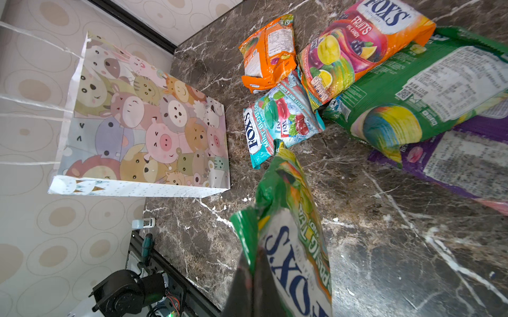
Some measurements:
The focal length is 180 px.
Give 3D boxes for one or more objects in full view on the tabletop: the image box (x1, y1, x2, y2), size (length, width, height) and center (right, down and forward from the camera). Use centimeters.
- light blue candy bag: [243, 71, 325, 169]; [13.5, 11.4, 4.3]; [4.4, -6.1, 32.5] cm

